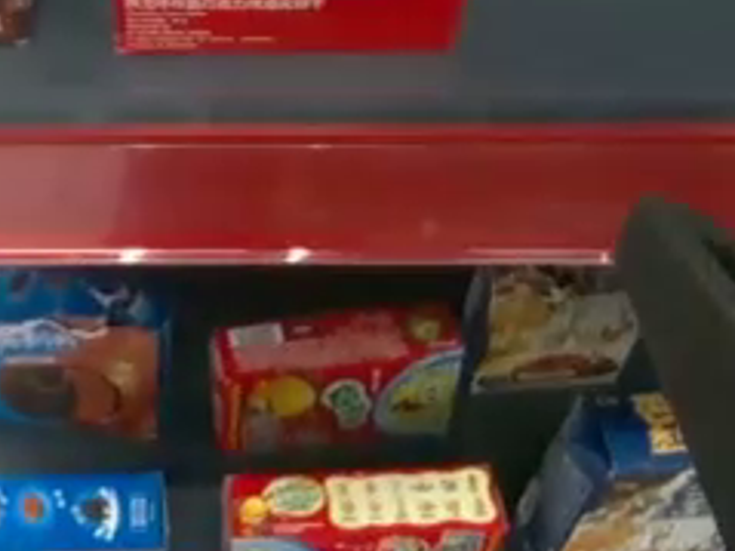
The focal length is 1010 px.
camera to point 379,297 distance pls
The camera is 24.2 in from point 379,297.
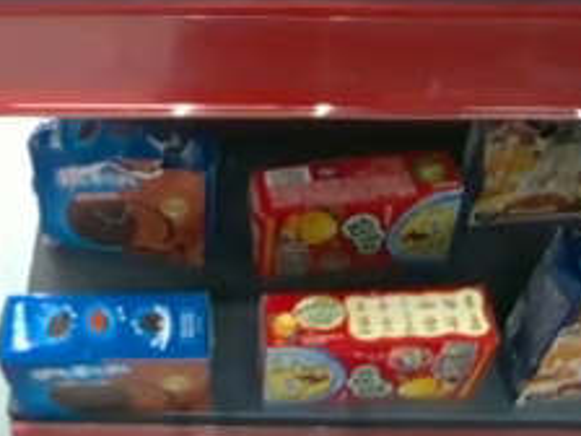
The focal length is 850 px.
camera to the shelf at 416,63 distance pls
The camera is 10.8 in from the shelf at 416,63.
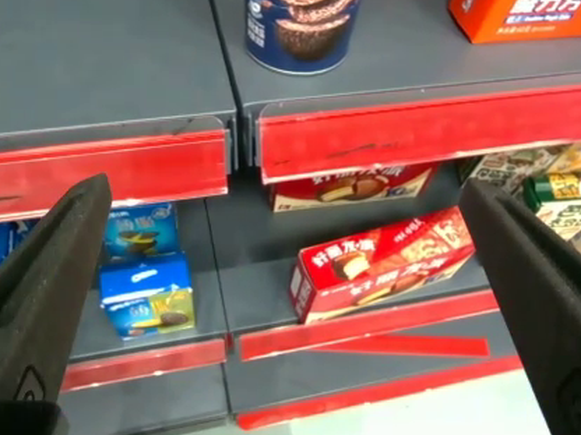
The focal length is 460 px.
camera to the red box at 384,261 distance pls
The camera is 23.0 in from the red box at 384,261.
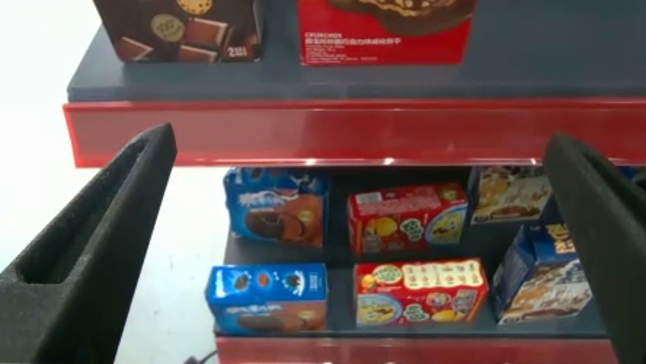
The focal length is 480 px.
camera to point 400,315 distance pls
The camera is 22.0 in from point 400,315.
